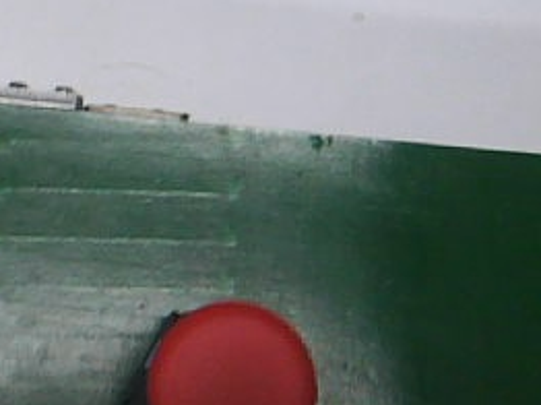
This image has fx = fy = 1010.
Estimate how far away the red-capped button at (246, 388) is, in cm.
23.3
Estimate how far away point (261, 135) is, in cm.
31.8
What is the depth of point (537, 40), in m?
0.41
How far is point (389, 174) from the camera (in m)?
0.32
